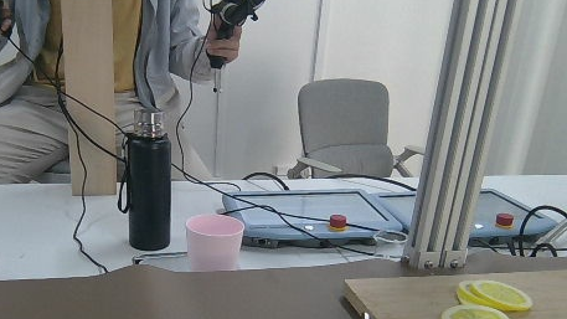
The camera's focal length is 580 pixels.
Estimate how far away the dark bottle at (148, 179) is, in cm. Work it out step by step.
Actual size: about 6.8 cm
Endpoints: (128, 179), (170, 179)
Size in pixels = 170 - 128 = 42 px
Depth = focal length * actual size / size in pixels = 580 * 6.8 / 42 = 93.9 cm
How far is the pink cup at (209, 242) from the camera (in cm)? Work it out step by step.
Actual size: about 6.8 cm
Endpoints: (187, 242), (241, 242)
Size in pixels = 241 - 187 = 54 px
Depth = focal length * actual size / size in pixels = 580 * 6.8 / 54 = 73.0 cm
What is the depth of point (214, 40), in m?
1.404
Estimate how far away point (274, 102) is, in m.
2.605
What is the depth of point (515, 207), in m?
1.158
